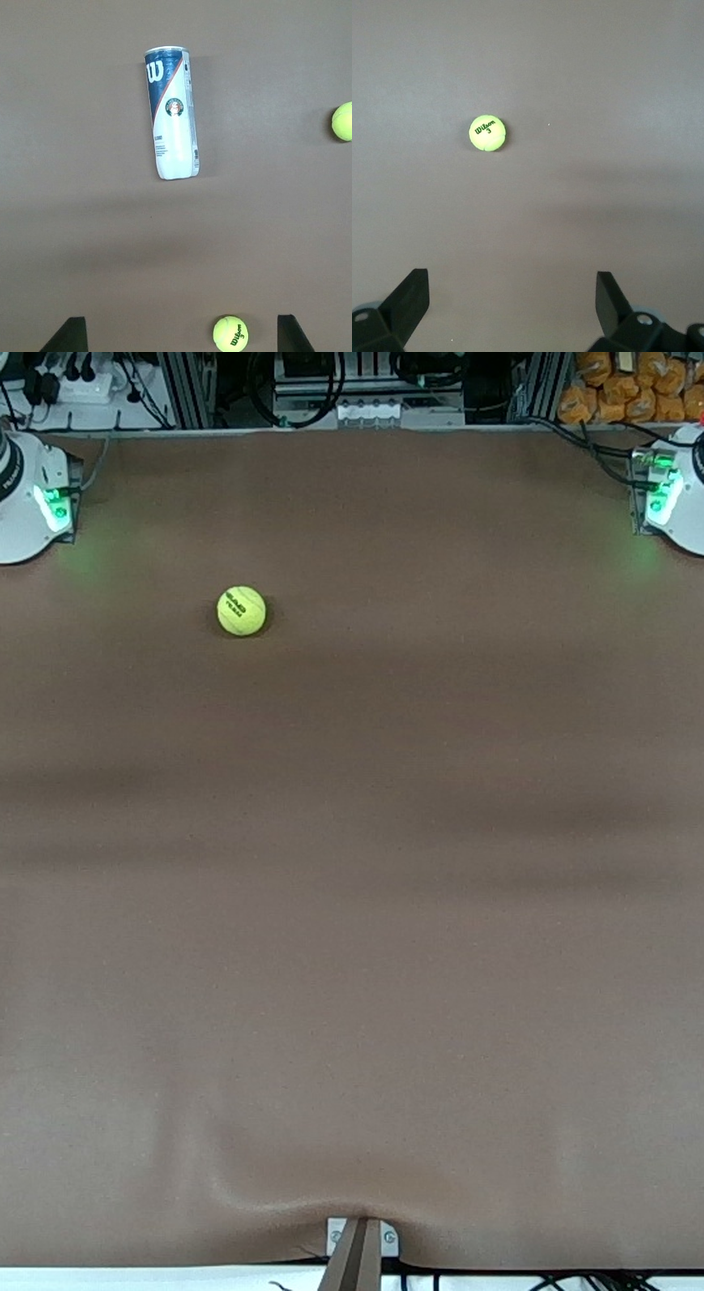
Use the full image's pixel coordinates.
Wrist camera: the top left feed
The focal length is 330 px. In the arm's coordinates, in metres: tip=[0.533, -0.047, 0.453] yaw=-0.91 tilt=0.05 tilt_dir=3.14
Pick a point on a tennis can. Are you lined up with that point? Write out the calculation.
Tennis can: pixel (171, 111)
Where the gripper would land: (202, 197)
Error right in the image ≈ -0.047 m
Error up in the image ≈ 0.149 m
Image right, in the arm's axes = (cos(yaw), sin(yaw)) = (cos(-0.91), sin(-0.91)) = (0.614, -0.790)
Image up, in the arm's axes = (-sin(yaw), cos(yaw)) = (0.790, 0.614)
Move = error right · image right + error up · image up = -0.047 · (0.614, -0.790) + 0.149 · (0.790, 0.614) = (0.089, 0.129) m
Goal = tip + move = (0.533, -0.047) + (0.089, 0.129) = (0.622, 0.082) m
Distance to move = √(0.089² + 0.129²) = 0.157 m
Lined up (within 0.02 m)? 0.157 ≥ 0.02, so no
